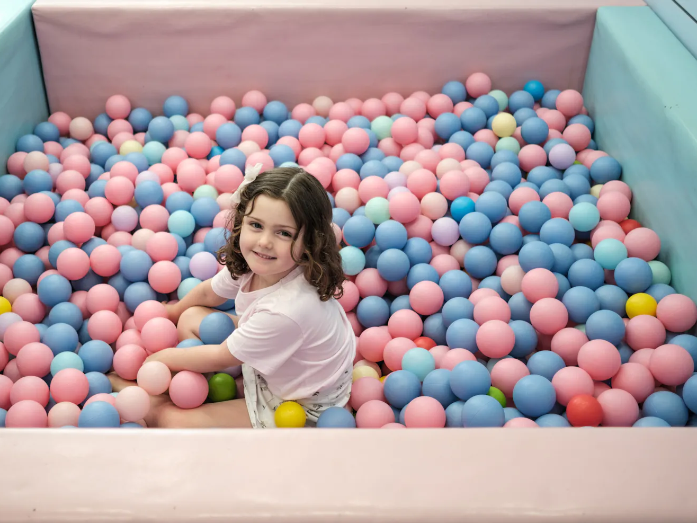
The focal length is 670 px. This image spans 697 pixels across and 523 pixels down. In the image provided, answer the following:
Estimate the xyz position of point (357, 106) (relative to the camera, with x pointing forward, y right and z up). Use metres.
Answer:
(2.23, 0.03, 0.51)

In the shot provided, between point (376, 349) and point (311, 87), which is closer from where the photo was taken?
point (376, 349)

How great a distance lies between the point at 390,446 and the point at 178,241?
3.46ft

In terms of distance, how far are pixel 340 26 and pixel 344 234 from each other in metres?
0.78

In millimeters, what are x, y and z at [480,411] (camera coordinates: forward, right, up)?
(1311, 256, -291)

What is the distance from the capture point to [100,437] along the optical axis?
95 cm

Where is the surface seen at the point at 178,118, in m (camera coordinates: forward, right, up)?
(2.18, -0.55, 0.46)

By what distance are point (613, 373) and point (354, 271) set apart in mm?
649

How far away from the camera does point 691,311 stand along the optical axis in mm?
1522

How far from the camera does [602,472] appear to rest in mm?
930

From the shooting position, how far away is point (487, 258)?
172 centimetres

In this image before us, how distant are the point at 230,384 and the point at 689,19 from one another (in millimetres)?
1610

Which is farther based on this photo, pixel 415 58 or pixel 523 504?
pixel 415 58

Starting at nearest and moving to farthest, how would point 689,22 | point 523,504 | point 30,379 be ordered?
1. point 523,504
2. point 30,379
3. point 689,22

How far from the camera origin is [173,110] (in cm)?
220

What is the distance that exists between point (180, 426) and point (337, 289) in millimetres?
458

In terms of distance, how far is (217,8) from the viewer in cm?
209

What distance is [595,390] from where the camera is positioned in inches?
57.6

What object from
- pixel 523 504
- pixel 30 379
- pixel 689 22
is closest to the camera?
pixel 523 504

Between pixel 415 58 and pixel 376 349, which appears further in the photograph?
pixel 415 58

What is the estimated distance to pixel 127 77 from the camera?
219cm

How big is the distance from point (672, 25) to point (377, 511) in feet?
5.90

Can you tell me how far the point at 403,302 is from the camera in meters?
1.71
